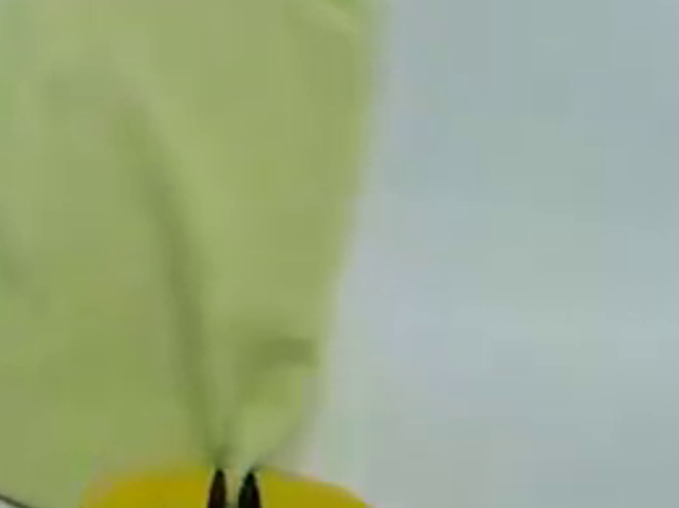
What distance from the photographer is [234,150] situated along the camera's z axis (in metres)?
0.162

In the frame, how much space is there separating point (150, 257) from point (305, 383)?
2.14 inches

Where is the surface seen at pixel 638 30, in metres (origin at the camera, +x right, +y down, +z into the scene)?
(0.131, -0.089, 0.196)

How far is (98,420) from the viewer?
0.405 feet

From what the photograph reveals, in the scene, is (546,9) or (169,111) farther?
(546,9)

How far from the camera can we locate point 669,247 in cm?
15.0

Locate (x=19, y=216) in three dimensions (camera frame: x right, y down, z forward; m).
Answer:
(-0.099, -0.011, 0.151)

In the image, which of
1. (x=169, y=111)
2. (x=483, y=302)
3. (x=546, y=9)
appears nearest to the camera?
(x=483, y=302)

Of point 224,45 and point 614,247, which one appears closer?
point 614,247

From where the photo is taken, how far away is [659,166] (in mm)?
164

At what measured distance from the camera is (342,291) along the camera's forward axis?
0.147 meters

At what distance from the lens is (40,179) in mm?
158

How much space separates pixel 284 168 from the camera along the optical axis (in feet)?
0.523

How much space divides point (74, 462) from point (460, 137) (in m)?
0.145

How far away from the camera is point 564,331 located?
0.460 feet

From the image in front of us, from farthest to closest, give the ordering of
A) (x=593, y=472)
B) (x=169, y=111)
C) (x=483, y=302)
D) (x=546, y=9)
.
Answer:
(x=546, y=9) → (x=169, y=111) → (x=483, y=302) → (x=593, y=472)

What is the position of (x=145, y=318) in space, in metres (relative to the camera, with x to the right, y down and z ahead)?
(-0.050, 0.017, 0.137)

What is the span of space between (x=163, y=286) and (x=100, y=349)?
2.4 cm

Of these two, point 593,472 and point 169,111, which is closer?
point 593,472

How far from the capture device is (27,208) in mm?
153

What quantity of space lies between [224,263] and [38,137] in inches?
3.46

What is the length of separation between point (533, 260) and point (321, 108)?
8.0 cm

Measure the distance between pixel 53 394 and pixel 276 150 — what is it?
95 millimetres
